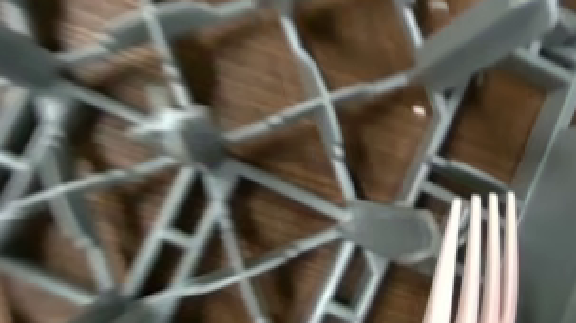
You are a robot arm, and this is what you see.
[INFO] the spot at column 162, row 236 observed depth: 180 mm
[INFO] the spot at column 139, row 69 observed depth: 190 mm
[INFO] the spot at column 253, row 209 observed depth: 192 mm
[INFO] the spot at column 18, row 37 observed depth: 151 mm
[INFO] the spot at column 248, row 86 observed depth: 196 mm
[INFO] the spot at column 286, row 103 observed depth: 197 mm
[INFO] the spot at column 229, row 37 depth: 197 mm
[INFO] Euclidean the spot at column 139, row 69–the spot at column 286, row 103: 46 mm
